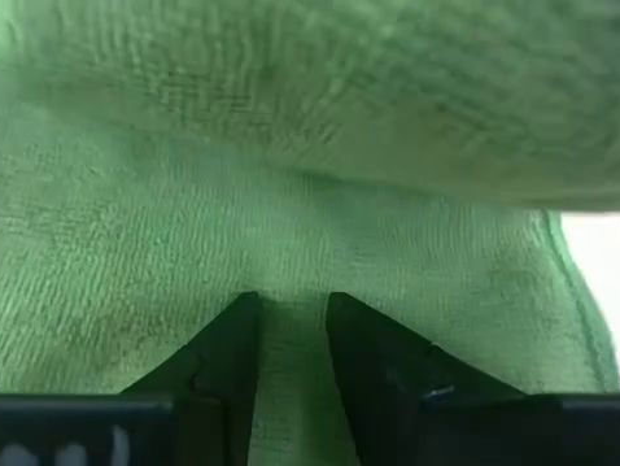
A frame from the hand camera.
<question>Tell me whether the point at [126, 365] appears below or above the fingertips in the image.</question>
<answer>below</answer>
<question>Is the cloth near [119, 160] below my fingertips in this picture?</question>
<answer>no</answer>
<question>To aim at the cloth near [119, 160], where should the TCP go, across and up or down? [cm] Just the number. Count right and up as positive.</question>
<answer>(-5, 3)</answer>
